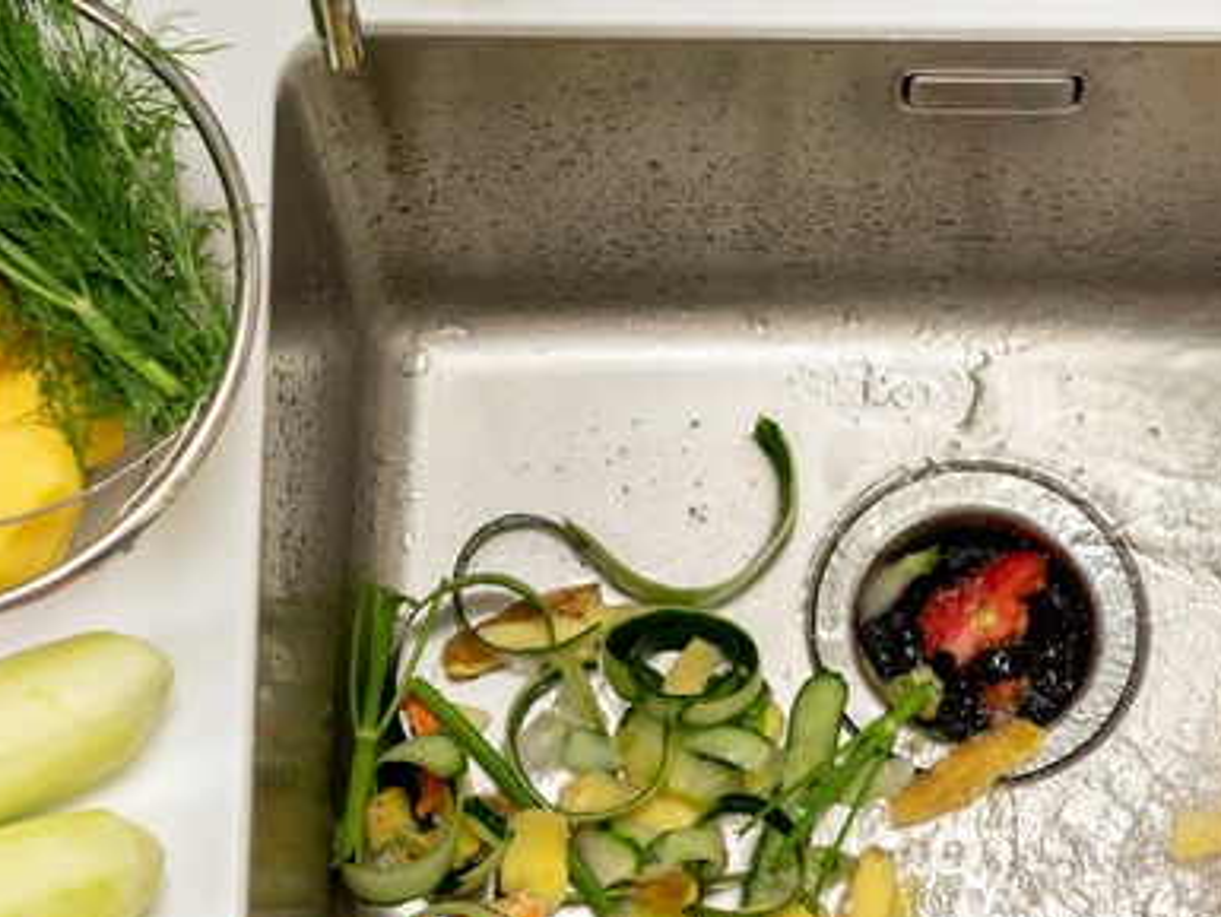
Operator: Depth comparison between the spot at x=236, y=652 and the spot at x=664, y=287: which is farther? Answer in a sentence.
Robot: In this photo, of the spot at x=236, y=652 and the spot at x=664, y=287, the more distant one is the spot at x=664, y=287.
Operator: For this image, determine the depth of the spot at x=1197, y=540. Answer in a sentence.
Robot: The photo places the spot at x=1197, y=540 at a depth of 1101 mm.
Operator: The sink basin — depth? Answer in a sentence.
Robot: The depth at the sink basin is 1119 mm.
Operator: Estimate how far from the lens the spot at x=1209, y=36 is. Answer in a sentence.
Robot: In camera coordinates, the spot at x=1209, y=36 has a depth of 1000 mm.
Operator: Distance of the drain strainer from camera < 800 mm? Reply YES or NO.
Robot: NO.
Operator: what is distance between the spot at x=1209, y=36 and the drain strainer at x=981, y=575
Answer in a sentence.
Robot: The distance separating the spot at x=1209, y=36 and the drain strainer at x=981, y=575 is roughly 198 mm.
